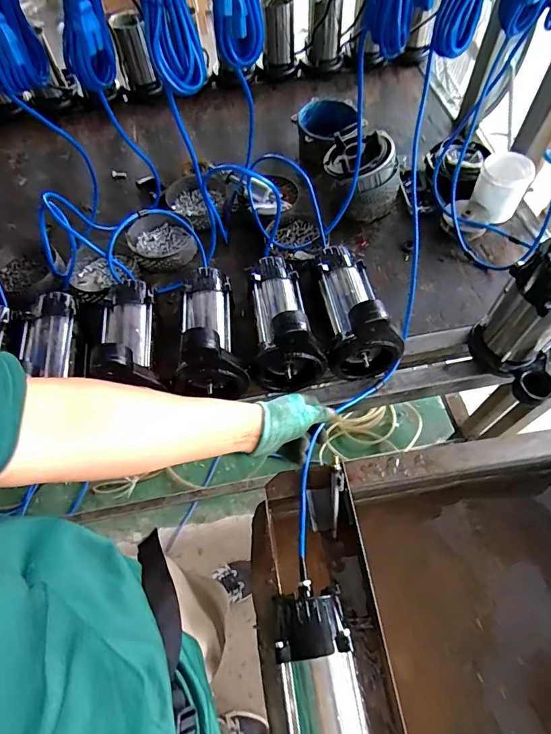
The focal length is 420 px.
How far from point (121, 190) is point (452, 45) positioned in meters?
0.77

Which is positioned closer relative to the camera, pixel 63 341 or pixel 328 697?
pixel 328 697

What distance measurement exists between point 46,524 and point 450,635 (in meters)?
0.61

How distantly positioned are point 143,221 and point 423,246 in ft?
1.95

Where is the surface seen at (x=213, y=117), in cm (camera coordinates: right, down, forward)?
(-16.6, -67.2, 114.0)

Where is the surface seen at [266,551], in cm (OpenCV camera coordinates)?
(-1.3, 26.2, 60.0)

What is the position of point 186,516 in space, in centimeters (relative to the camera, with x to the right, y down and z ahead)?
(-28.7, 48.3, 137.0)

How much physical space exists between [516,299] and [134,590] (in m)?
0.63

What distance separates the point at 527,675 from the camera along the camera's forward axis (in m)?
0.64

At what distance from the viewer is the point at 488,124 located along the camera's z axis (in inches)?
83.47

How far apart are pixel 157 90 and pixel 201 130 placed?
0.19 m

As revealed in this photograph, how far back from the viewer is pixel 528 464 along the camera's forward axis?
0.69 metres

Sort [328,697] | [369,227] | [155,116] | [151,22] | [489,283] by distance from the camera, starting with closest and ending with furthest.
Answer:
[328,697] → [151,22] → [489,283] → [369,227] → [155,116]

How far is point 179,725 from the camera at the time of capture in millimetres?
352

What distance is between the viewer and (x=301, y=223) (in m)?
0.90

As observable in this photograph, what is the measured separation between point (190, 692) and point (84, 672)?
0.15 meters

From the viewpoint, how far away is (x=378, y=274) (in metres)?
0.85

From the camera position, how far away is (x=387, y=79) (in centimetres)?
123.6

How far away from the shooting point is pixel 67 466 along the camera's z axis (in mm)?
381

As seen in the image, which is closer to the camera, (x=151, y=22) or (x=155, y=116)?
(x=151, y=22)

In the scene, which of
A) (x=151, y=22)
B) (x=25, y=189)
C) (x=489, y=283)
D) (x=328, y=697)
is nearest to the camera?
(x=328, y=697)

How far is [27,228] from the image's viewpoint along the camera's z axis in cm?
95.2

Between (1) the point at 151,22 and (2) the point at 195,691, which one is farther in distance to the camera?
(1) the point at 151,22
